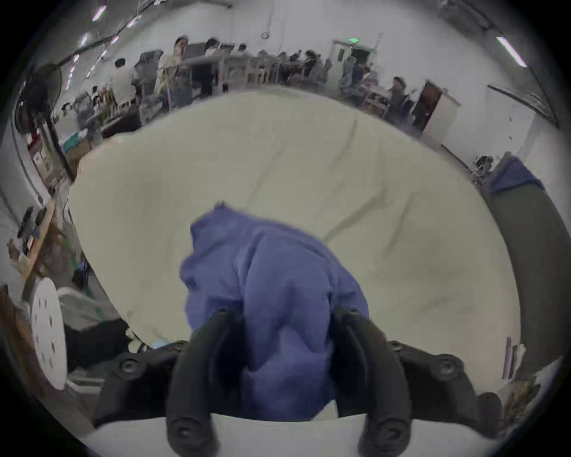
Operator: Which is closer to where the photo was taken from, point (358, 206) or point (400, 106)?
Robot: point (358, 206)
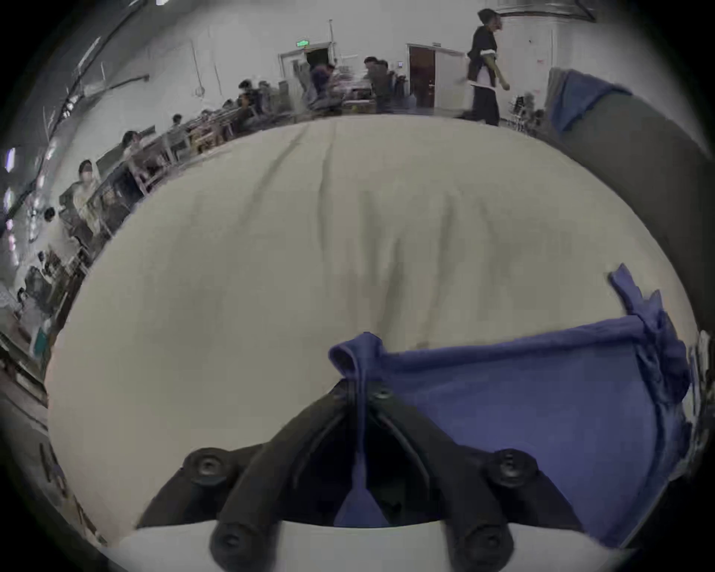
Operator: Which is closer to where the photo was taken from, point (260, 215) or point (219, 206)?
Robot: point (260, 215)
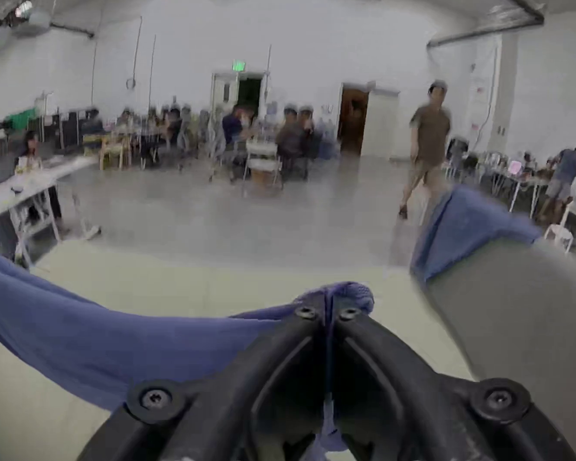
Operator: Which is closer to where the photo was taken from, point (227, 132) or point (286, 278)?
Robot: point (286, 278)
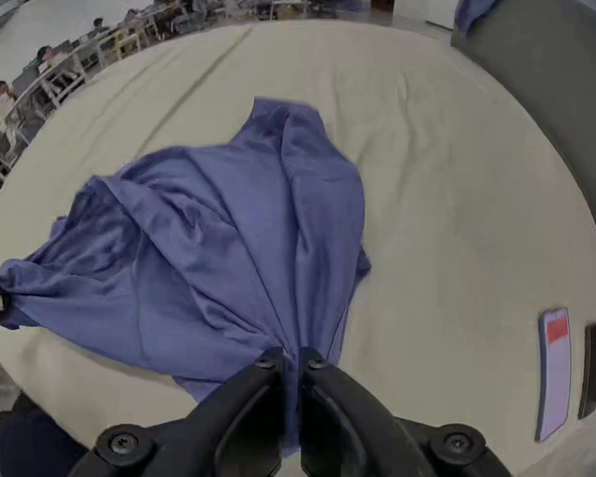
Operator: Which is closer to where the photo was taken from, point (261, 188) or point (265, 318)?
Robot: point (265, 318)
